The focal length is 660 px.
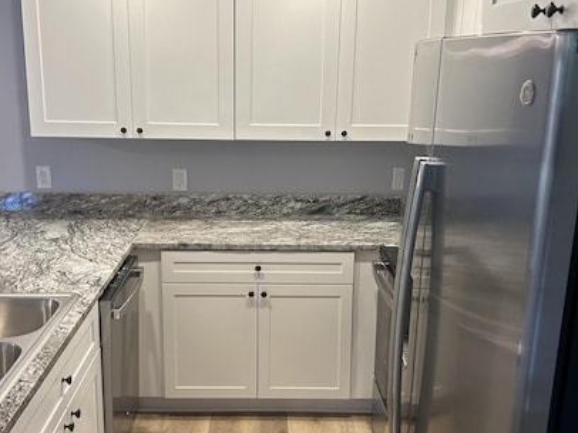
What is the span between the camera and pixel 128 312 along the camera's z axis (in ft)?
8.48

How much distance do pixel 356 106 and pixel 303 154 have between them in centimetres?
45

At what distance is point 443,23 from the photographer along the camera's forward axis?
2818 mm

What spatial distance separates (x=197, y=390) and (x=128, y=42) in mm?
1568

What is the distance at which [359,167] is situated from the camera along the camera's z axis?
3.27 meters

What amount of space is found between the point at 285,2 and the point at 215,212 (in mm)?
1066

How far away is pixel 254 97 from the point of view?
2.87 meters

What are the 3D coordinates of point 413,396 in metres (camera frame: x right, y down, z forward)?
(0.29, 0.41, 1.52)

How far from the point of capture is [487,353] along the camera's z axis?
1134 millimetres

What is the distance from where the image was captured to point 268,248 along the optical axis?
2.82m

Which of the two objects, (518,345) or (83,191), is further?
(83,191)

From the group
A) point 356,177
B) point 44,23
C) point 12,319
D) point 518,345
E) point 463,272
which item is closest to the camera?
point 518,345

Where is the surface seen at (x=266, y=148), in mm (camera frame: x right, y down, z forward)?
(-109, -333, 3235)

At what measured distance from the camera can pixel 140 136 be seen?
2.89 meters

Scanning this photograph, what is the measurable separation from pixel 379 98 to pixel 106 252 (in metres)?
1.34

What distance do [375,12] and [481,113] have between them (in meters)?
1.75

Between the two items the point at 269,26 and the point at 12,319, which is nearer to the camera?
the point at 12,319

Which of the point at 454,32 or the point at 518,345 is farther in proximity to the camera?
the point at 454,32

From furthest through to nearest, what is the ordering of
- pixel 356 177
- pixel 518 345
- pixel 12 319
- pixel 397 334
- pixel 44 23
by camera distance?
pixel 356 177, pixel 44 23, pixel 12 319, pixel 397 334, pixel 518 345

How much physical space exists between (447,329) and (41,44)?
7.25 feet

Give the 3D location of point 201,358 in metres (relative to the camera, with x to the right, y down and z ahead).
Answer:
(-0.39, 0.63, 2.93)

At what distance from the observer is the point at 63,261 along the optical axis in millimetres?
2448

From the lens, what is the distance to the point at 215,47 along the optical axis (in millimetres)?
2810
